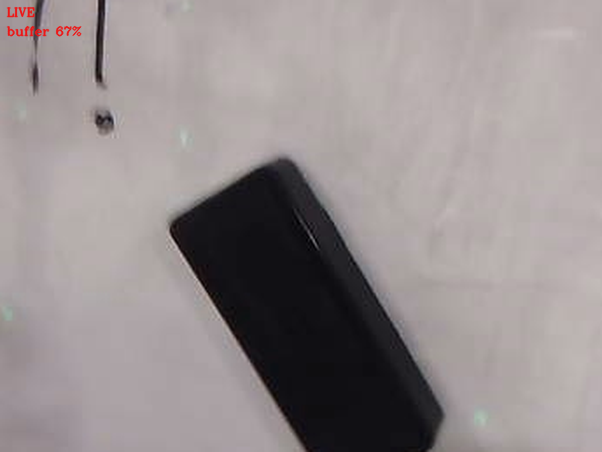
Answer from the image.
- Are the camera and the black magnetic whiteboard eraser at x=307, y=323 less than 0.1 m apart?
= no
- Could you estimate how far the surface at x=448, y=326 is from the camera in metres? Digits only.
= 0.305
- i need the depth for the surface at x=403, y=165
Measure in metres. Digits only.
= 0.298
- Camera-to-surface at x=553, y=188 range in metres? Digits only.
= 0.281
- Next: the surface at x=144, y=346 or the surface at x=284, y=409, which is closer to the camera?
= surface at x=284, y=409
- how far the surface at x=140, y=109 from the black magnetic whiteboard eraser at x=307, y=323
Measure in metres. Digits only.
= 0.111
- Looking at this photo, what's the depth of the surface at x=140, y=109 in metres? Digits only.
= 0.331
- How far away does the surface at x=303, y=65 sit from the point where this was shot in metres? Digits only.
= 0.304
